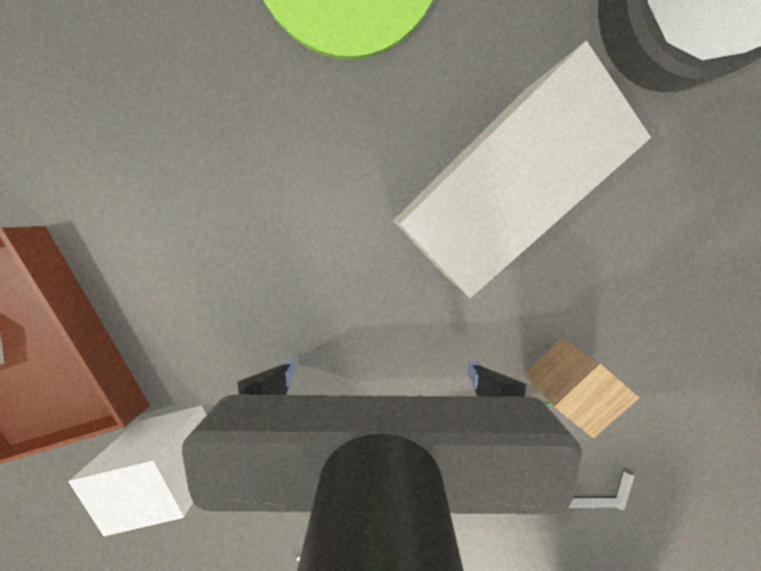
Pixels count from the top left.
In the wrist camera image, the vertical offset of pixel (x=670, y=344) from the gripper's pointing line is 0.4 inches up.
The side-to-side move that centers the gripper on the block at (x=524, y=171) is 2.4 inches to the right.
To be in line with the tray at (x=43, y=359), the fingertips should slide 8.3 inches to the left.
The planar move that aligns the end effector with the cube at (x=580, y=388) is 4.3 inches to the right and 0.0 inches down.
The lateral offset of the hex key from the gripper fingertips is 6.7 inches to the right.
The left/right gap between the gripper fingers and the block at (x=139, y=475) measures 5.0 inches to the left.
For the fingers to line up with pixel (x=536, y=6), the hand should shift 3.1 inches to the right.
